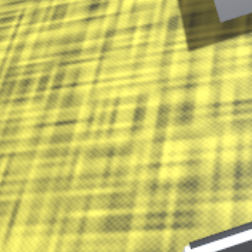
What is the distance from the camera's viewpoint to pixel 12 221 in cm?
29.3

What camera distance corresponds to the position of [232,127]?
289 mm

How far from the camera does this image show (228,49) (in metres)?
0.323

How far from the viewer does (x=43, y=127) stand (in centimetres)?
32.8

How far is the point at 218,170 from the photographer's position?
27.6 cm

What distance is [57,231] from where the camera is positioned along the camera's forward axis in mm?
281
